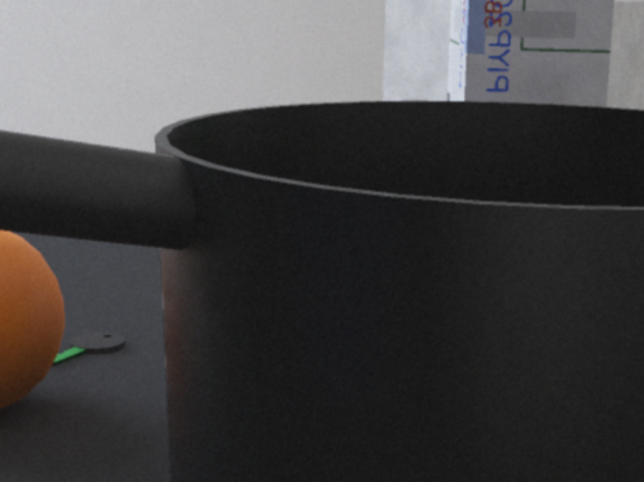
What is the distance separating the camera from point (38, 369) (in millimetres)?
428

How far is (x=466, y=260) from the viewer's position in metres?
0.236

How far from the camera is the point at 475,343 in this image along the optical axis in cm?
24.0

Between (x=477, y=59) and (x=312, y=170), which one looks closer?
(x=312, y=170)

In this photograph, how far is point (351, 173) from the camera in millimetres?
415

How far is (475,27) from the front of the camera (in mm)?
579

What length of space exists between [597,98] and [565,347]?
0.371m

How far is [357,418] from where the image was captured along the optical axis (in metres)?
0.254

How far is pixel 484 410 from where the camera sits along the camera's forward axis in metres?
0.243

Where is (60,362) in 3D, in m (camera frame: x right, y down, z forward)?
(-0.106, 0.049, 0.495)

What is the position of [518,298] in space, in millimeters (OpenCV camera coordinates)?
(38, 11, 236)

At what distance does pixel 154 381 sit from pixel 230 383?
206mm

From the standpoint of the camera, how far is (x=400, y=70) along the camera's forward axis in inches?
104.20

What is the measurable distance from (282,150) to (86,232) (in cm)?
13.2

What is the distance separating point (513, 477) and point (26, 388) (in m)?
0.233
